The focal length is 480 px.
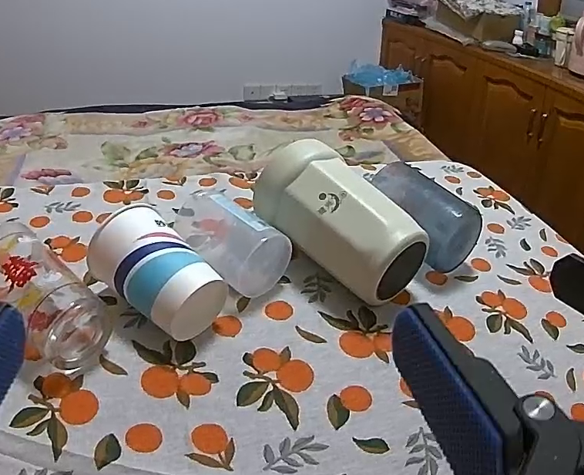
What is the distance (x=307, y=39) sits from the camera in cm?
228.6

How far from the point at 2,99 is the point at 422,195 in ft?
7.244

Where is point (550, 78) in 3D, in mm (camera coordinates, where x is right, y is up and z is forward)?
(933, 512, 1421)

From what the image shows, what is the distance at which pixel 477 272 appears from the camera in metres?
0.421

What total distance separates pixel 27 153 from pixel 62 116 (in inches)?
10.87

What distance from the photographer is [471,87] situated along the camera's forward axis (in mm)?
1815

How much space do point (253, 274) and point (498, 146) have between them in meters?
1.661

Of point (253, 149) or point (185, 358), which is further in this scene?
point (253, 149)

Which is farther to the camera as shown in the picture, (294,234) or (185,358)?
(294,234)

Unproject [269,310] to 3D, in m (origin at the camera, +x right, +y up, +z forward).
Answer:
(-0.016, -0.055, 0.355)

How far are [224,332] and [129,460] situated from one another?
121mm

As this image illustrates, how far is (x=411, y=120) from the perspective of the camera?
6.961 feet

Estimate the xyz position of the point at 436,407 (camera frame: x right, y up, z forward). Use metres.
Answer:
(0.032, -0.037, 0.096)

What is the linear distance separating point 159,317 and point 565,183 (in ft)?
5.118

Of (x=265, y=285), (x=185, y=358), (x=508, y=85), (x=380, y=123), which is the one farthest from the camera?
(x=508, y=85)

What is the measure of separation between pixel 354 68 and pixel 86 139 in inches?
56.86

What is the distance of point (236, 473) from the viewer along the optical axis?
0.237m

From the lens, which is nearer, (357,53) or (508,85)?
(508,85)

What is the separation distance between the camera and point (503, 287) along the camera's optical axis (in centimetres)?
40.3

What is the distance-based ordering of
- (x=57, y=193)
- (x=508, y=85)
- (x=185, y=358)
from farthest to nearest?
(x=508, y=85), (x=57, y=193), (x=185, y=358)

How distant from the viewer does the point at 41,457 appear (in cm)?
21.8

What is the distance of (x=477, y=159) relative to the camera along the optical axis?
1857 millimetres

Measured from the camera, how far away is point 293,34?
2.246 metres
